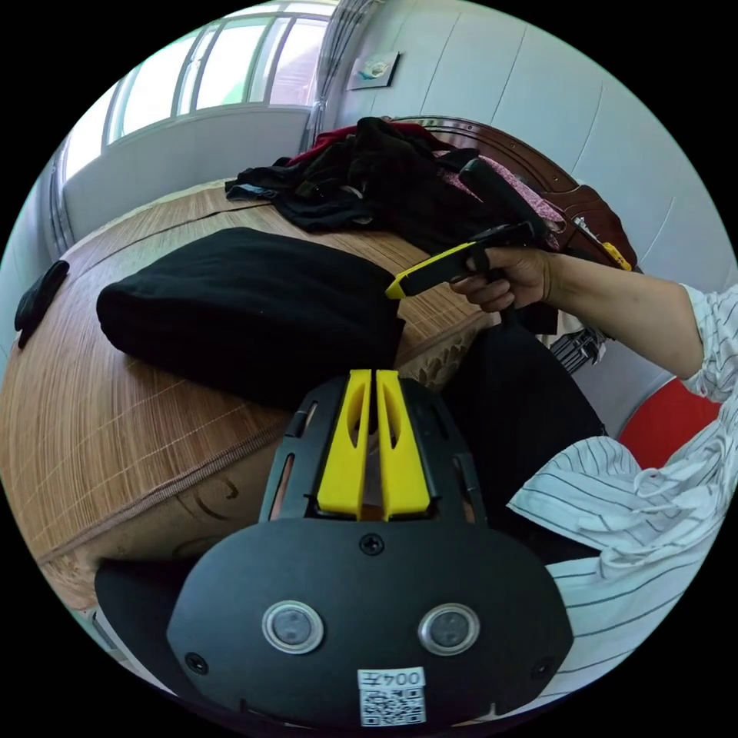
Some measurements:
what depth is the surface at (x=501, y=338) at
Answer in cm. Answer in a sentence.

In this image, the depth of the surface at (x=501, y=338) is roughly 35.4 cm.

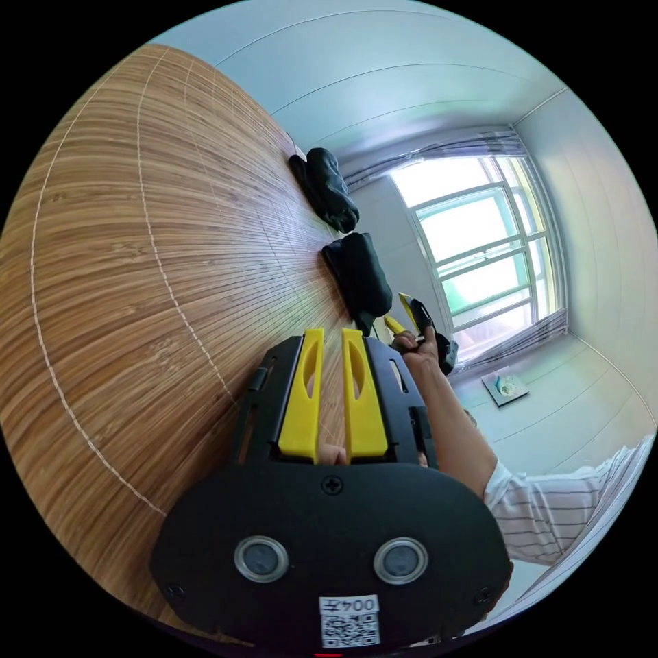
what depth is the surface at (x=419, y=260) at
Answer in cm. Answer in a sentence.

In this image, the depth of the surface at (x=419, y=260) is roughly 200.0 cm.

